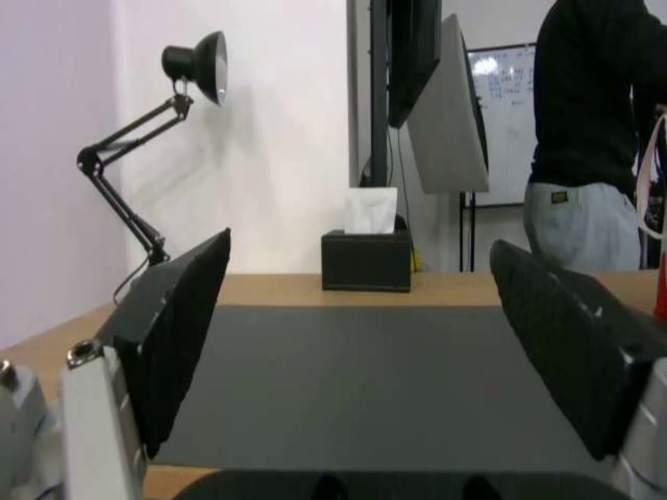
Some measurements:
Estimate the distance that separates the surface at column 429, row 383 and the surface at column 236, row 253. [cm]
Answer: 70.8 cm.
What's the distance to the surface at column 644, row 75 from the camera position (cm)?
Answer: 103.8 cm.
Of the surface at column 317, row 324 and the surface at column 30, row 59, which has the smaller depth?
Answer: The surface at column 317, row 324.
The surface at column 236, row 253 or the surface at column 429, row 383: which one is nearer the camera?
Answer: The surface at column 429, row 383.
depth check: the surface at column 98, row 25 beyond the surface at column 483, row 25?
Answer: No.
